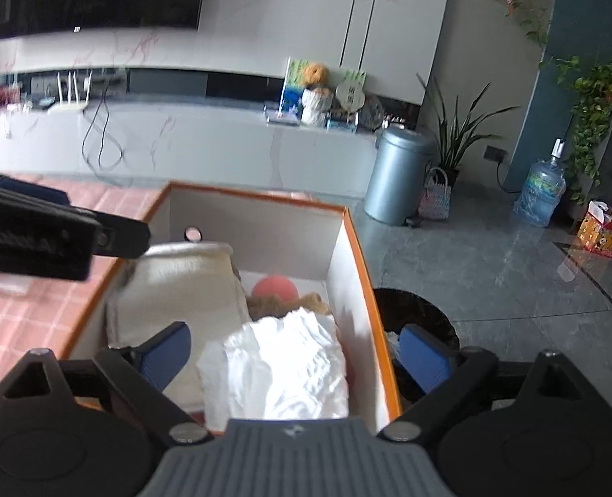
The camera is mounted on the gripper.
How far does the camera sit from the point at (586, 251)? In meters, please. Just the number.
1.888
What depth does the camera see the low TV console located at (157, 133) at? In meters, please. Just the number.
1.451
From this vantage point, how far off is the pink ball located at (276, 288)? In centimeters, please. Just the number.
37.5
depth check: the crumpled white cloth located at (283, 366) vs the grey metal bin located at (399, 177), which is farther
grey metal bin
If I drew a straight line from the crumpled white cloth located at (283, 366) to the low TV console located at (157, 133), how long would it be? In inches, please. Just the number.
58.6
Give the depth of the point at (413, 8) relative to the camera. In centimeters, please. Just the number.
148.2
